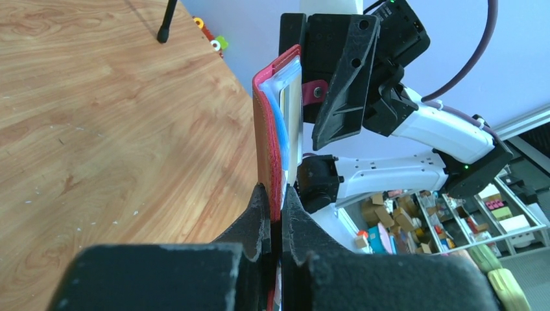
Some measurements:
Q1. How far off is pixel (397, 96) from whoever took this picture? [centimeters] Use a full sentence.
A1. Relative to the camera, pixel (397, 96) sits at a depth of 36.9 centimeters.

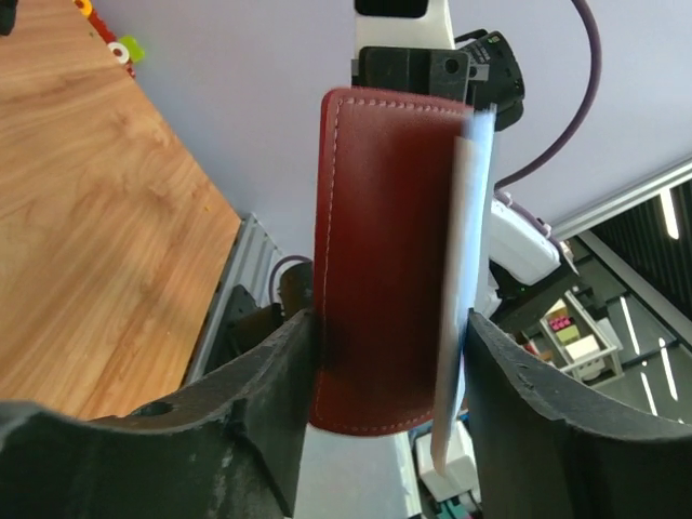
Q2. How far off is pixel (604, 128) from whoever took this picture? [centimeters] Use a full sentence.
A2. Relative to the camera, pixel (604, 128) sits at a depth of 74.0 centimeters.

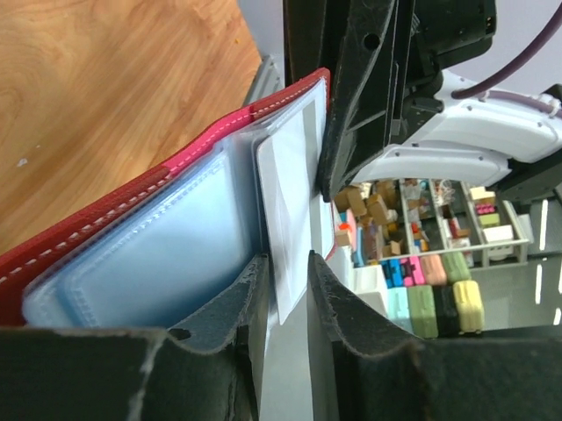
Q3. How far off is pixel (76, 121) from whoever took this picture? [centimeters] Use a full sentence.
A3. Relative to the camera, pixel (76, 121) sits at a depth of 26.3 centimeters.

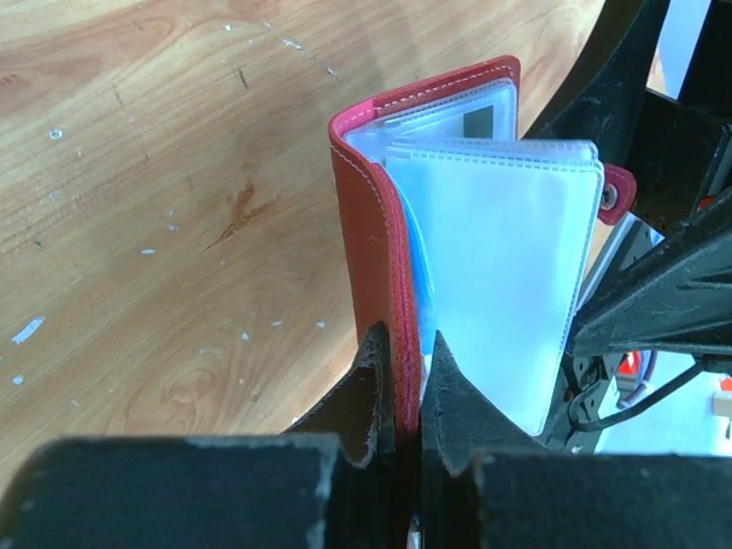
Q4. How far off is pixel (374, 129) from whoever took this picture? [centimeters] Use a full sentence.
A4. Relative to the camera, pixel (374, 129) sits at a depth of 13.8 centimeters.

